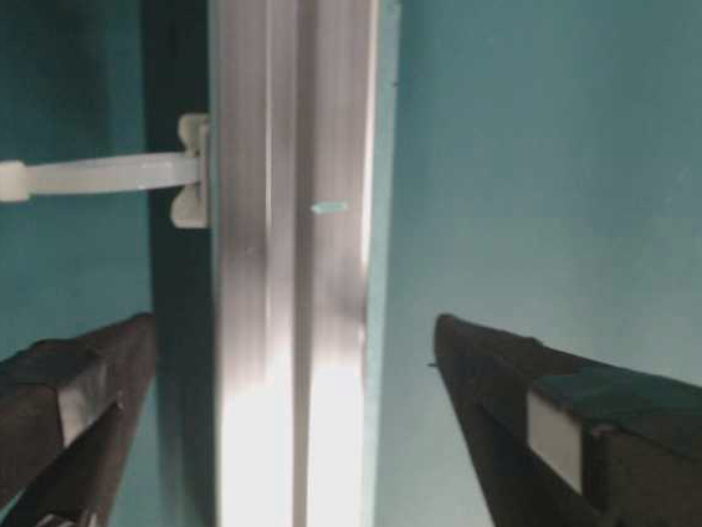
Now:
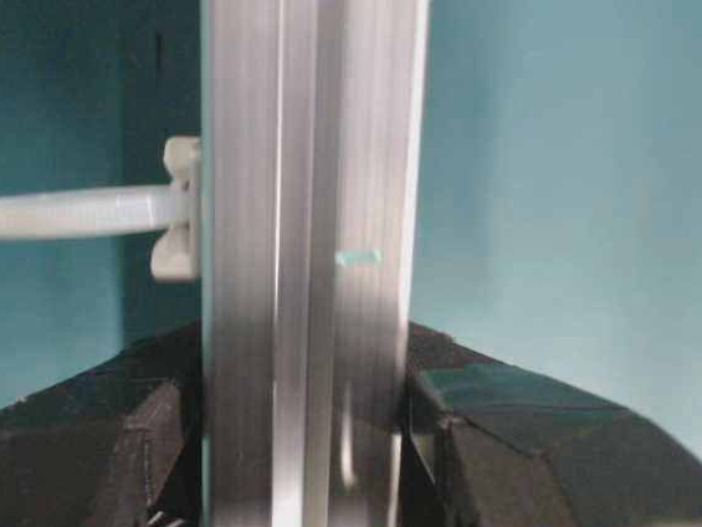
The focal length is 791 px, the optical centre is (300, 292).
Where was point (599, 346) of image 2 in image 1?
[563, 294]
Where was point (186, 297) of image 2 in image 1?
[199, 253]
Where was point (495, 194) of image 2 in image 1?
[469, 160]
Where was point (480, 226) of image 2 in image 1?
[457, 188]
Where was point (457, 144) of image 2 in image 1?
[436, 116]
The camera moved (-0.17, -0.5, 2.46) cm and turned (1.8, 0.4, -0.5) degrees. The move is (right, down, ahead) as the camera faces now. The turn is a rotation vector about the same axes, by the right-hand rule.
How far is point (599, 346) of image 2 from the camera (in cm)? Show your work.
In image 1: (563, 294)
Lens distortion: small
Corrected for the turn = (563, 294) rotated by (-1.8, -0.4, 0.5) degrees = (557, 321)
Disparity in x = 557 - 599 = -42 px
Pixels from centre = 557 - 300 = 257 px
Depth = (focal length · move right - pixels from centre · move ahead) / disparity = (791 · (-0.17) - 257 · 2.46) / (-42) = (-134.47 - 632.22) / (-42) = -766.69 / (-42) = 18.3 cm
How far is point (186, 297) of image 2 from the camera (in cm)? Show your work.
In image 1: (199, 253)
Lens distortion: small
Corrected for the turn = (199, 253) rotated by (-1.8, -0.4, 0.5) degrees = (194, 277)
Disparity in y = 277 - 297 = -20 px
Pixels from centre = 277 - 292 = -15 px
Depth = (focal length · move down - pixels from centre · move ahead) / disparity = (791 · (-0.5) - (-15) · 2.46) / (-20) = (-395.5 - (-36.9)) / (-20) = -358.6 / (-20) = 17.9 cm
